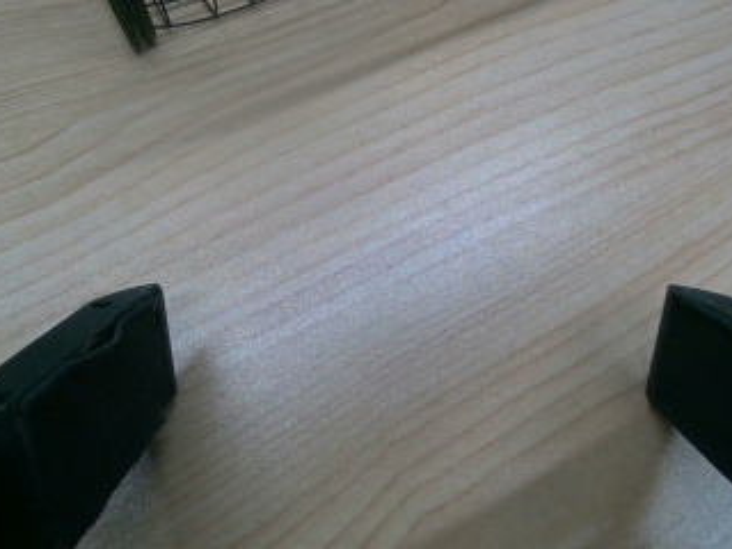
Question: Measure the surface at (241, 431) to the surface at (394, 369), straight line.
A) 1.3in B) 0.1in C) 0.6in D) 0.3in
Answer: A

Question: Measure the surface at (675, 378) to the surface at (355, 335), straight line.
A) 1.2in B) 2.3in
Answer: B

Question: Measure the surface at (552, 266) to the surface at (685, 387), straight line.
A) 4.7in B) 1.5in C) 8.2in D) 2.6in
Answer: B

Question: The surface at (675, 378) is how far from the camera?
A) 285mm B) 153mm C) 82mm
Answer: C

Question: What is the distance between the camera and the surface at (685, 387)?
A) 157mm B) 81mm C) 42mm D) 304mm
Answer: B

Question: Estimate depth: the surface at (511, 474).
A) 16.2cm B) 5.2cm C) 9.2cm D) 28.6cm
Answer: C

